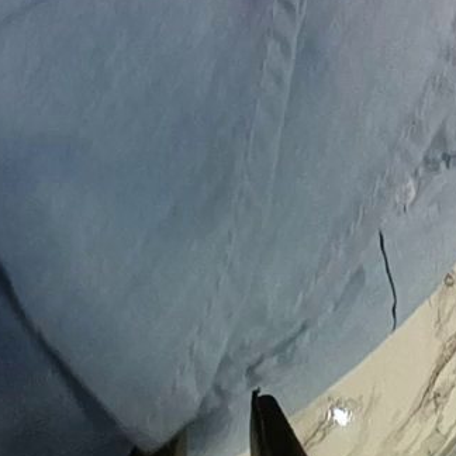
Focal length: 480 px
Determine if the cloth at (107,124) is positioned left of the end effector. Yes or no?
Yes.
Depth of the cloth at (107,124) from the viewer?
8 centimeters.
wrist cam says up or down from the tool axis for the cloth at (107,124)?
Up.
